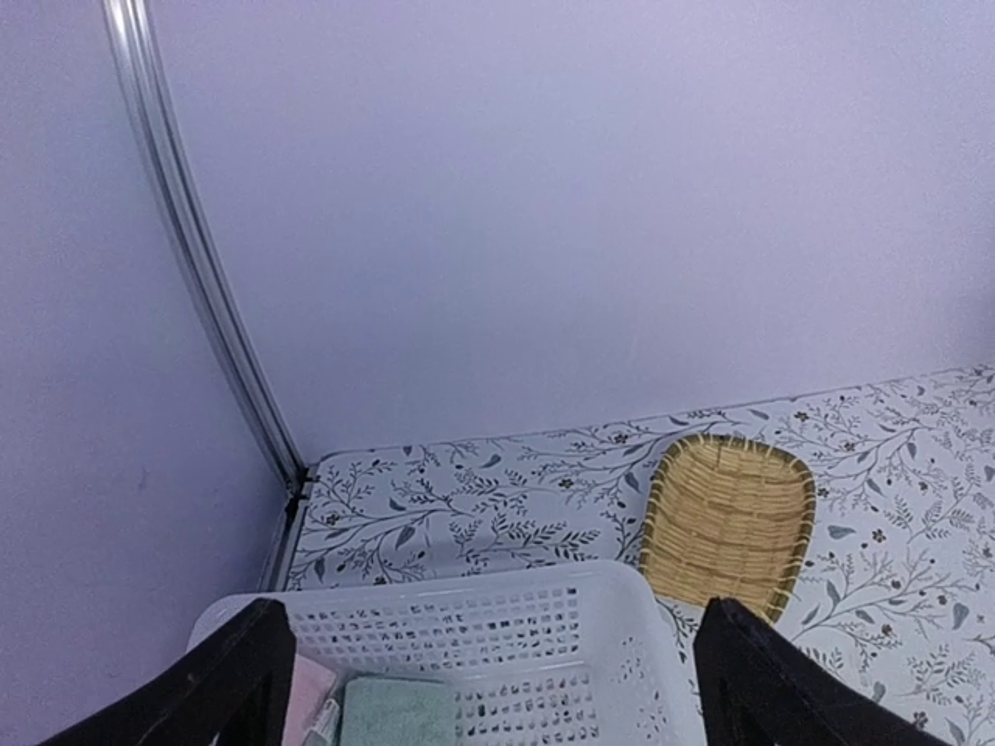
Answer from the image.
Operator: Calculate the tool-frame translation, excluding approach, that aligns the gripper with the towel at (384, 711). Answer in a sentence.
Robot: Aligning the claw with the towel at (384, 711) in the gripper's own frame takes 0.078 m to the left and 0.275 m down.
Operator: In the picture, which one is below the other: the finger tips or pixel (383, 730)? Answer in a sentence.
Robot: In the picture, pixel (383, 730) is below the finger tips.
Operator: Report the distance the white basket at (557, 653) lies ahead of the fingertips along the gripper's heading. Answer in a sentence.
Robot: Looking down the gripper's axis, the fingertips are behind the white basket by 0.183 m.
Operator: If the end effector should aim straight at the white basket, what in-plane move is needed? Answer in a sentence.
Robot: The lateral and vertical move bringing the gripper in line with the white basket is 0.051 m to the right and 0.286 m down.
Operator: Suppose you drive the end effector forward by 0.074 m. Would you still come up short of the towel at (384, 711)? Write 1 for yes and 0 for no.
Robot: 1
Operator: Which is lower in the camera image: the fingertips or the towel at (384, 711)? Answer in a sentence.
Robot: In the camera image, the towel at (384, 711) appears lower than the fingertips.
